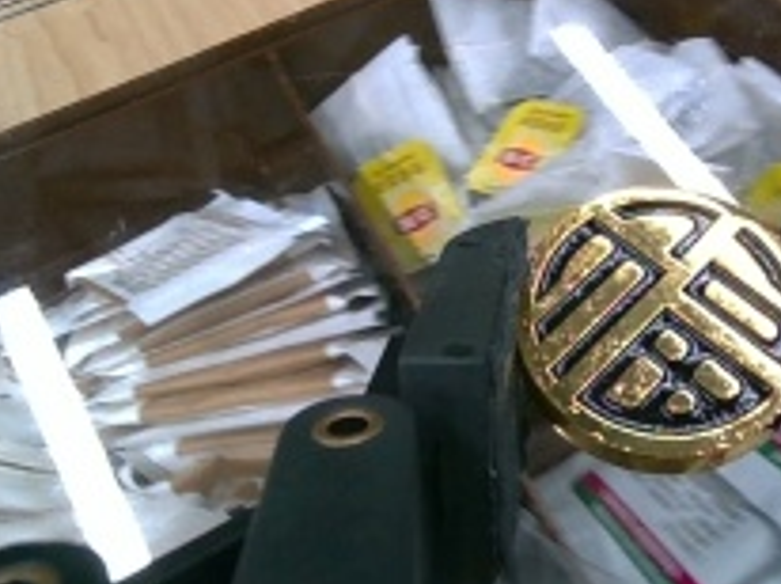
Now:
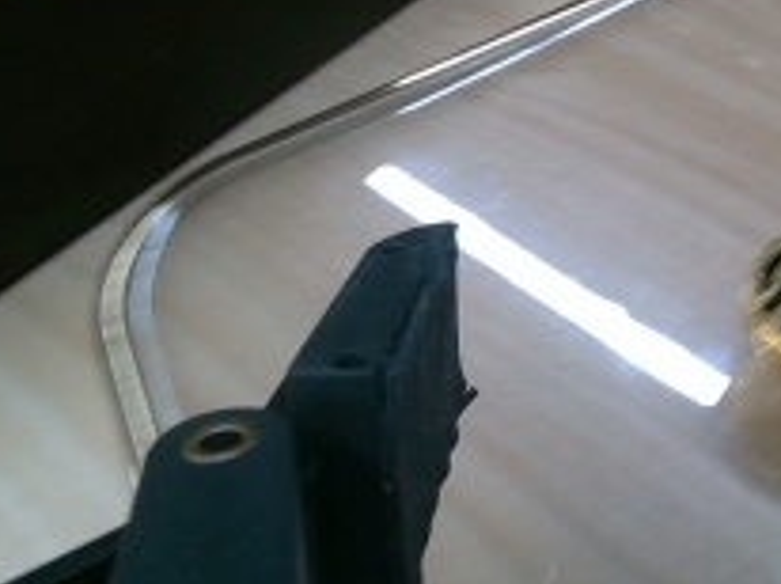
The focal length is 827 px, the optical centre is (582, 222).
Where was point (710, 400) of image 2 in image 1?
out of view
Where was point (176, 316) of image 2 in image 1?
out of view
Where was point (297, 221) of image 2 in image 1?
out of view
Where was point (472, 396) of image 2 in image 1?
out of view
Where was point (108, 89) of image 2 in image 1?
out of view
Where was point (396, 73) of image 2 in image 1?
out of view
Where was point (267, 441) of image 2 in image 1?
on the gripper
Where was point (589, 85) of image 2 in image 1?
out of view
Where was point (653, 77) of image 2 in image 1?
out of view
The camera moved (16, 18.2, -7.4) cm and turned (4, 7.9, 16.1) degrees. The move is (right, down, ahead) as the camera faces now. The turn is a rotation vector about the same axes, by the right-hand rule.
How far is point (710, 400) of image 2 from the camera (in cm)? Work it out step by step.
Same point in image 1: out of view, so can't triangulate
Depth ~ 16.7 cm
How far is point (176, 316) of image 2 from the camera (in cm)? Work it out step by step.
Same point in image 1: out of view, so can't triangulate
Depth ~ 18.8 cm
